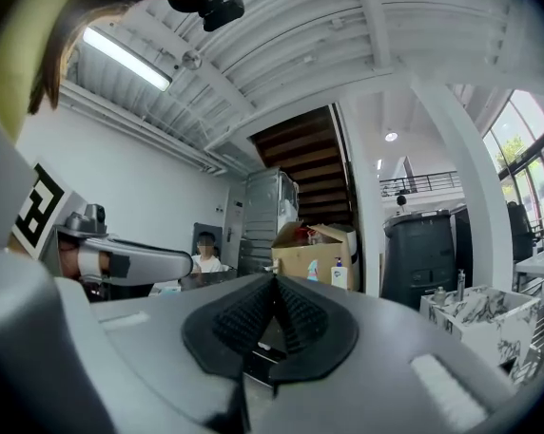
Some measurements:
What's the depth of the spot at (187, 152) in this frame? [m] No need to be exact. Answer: 2.15 meters
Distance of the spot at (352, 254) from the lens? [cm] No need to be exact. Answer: 161 centimeters
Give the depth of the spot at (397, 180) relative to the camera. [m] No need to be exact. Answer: 4.94 meters
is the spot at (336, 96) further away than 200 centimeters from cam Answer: nope
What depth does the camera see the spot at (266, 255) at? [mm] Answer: 1430 millimeters
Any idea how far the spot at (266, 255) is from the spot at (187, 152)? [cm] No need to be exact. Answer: 218 centimeters
